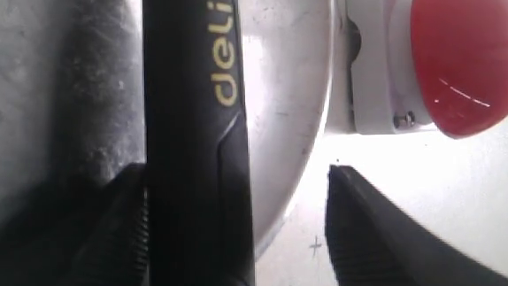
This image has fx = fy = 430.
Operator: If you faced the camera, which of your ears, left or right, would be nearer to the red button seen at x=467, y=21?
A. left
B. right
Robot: A
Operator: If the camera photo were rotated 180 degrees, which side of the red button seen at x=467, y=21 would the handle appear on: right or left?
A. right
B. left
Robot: A
